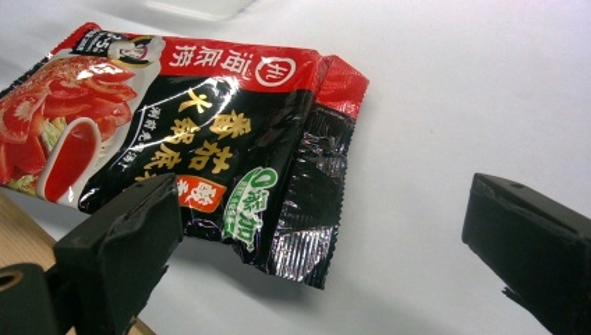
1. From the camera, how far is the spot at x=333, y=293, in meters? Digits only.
0.15
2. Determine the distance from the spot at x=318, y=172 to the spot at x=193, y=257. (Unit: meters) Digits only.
0.08
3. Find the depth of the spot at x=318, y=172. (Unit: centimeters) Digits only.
15
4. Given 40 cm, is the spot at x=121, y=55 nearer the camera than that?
yes
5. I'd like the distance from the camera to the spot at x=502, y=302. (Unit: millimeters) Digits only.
145
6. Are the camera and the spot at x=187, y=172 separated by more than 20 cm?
no
